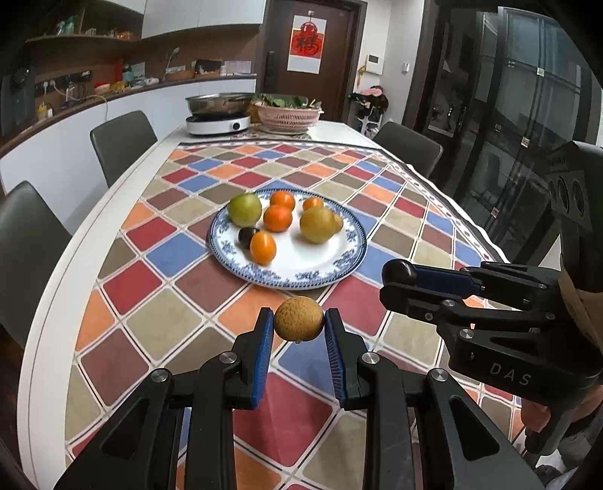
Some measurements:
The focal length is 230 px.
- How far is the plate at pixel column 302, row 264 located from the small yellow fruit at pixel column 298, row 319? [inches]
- 6.8 inches
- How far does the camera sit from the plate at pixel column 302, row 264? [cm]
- 28.2 centimeters
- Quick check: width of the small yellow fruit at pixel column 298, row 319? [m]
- 0.025 meters
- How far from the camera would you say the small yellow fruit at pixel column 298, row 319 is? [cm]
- 11.2 centimeters
